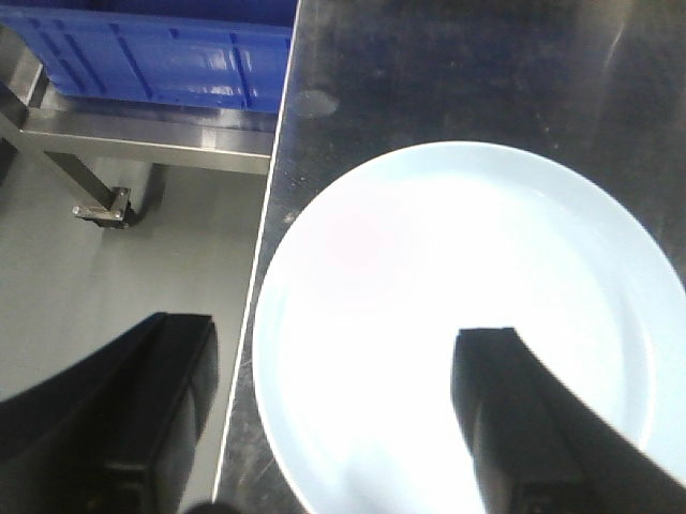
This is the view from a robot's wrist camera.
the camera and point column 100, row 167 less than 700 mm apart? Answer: Nope.
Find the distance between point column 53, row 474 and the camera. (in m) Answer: 0.069 m.
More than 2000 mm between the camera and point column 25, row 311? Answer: Nope.
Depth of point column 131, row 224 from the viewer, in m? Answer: 1.142 m.
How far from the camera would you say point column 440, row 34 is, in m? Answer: 0.306 m.
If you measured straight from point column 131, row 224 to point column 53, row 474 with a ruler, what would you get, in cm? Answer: 114.3 cm.
